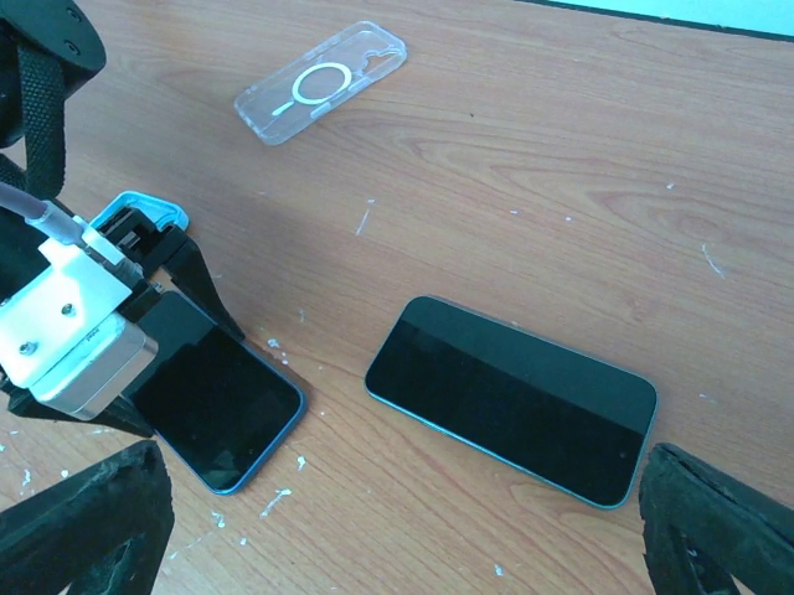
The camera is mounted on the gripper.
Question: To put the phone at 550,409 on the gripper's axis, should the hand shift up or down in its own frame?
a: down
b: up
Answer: a

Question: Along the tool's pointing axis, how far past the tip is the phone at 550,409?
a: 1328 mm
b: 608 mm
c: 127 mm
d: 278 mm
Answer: c

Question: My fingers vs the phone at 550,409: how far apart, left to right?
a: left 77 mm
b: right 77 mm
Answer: b

